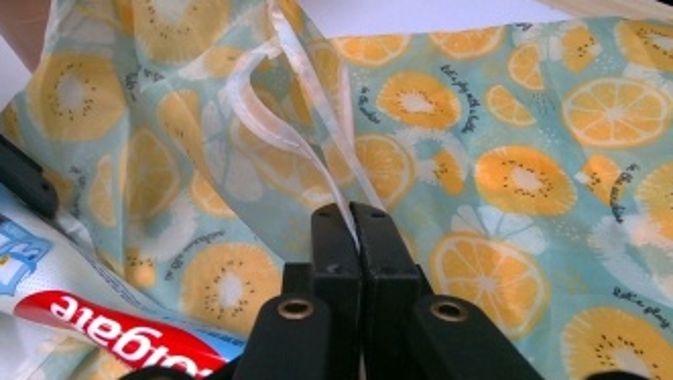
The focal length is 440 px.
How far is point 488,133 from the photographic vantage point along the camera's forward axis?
242 millimetres

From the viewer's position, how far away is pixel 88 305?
0.555 feet

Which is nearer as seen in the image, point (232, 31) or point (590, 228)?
point (232, 31)

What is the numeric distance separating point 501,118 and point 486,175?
0.135 ft

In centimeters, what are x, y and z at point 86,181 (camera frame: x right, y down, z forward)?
(-12.0, -0.4, 20.3)

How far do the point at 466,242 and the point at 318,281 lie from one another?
14.0 centimetres

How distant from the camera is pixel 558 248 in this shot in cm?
19.9

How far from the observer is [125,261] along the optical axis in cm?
19.8

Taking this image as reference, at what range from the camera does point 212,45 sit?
173 mm

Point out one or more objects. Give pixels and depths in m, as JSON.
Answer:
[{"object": "bag", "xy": [523, 165], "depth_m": 0.228}, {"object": "tube", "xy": [116, 332], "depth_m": 0.161}]

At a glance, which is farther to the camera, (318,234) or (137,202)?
(137,202)

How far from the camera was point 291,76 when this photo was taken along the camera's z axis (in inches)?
5.79

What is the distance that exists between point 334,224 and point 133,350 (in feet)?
0.350

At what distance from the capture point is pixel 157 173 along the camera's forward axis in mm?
212

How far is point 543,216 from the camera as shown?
0.687 feet

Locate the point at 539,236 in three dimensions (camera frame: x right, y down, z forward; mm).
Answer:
(90, 21, 203)

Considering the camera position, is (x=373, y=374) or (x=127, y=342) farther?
(x=127, y=342)

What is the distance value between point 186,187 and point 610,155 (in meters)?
0.213
